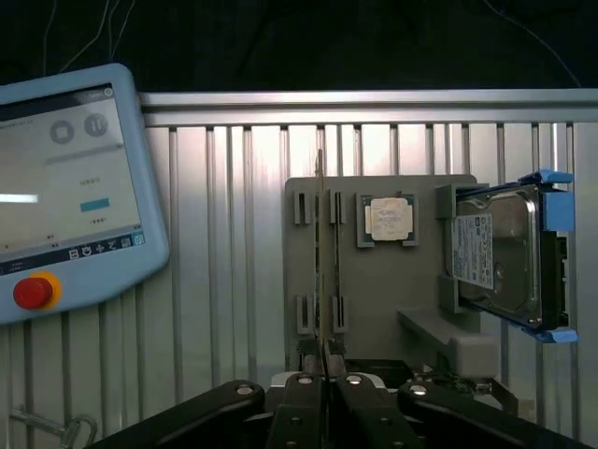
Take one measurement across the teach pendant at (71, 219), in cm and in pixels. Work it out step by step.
True span ≈ 22.8 cm
Opposite edges: (43, 78), (88, 305)
Apparent span = sqrt((88 - 43)^2 + (305 - 78)^2) = 231 px
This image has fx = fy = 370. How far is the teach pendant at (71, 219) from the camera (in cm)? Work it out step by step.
Distance = focal length * true span / apparent span = 370 * 22.8 / 231 = 36.5 cm
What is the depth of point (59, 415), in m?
0.388
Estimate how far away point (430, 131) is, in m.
0.407
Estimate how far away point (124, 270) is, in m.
0.354
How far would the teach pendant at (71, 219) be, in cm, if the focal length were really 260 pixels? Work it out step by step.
Distance = focal length * true span / apparent span = 260 * 22.8 / 231 = 25.7 cm
